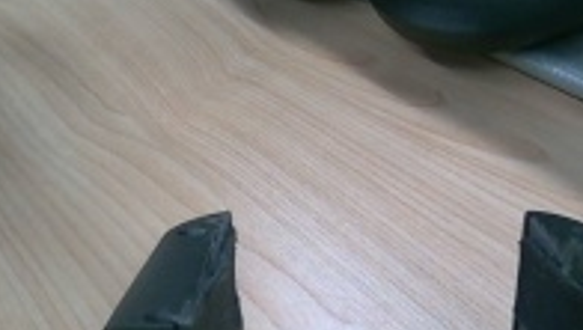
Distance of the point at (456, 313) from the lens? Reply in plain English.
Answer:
19.4 centimetres.
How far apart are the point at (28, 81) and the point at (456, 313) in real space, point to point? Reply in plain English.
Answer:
Estimated: 24.9 centimetres.
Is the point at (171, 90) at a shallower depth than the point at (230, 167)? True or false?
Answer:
false
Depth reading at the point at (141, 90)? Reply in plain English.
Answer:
Approximately 31.2 centimetres.
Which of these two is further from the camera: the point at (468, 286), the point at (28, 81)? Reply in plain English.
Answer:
That's the point at (28, 81).
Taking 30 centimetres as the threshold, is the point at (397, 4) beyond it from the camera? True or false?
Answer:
false
